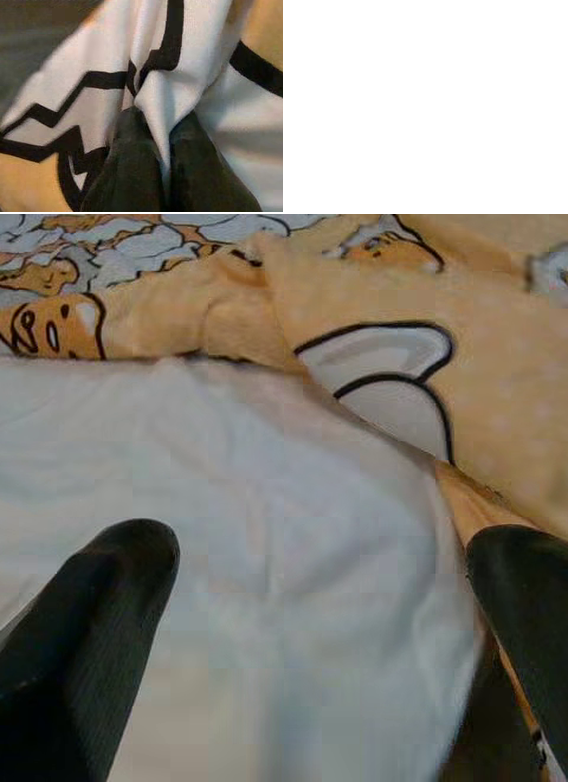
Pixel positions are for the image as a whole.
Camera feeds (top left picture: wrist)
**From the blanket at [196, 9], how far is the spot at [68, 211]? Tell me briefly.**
My estimate is 7.0 centimeters.

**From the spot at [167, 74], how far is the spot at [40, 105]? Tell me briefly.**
My estimate is 5.8 centimeters.

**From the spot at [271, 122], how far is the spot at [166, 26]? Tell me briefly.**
My estimate is 3.7 centimeters.

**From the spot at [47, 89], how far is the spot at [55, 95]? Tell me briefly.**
My estimate is 0.5 centimeters.

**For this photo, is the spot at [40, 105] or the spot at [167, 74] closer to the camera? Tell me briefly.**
Looks like the spot at [167, 74].

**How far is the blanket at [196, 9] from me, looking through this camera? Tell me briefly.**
That's 8.2 centimeters.

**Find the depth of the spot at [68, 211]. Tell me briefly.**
It's about 10.3 centimeters away.

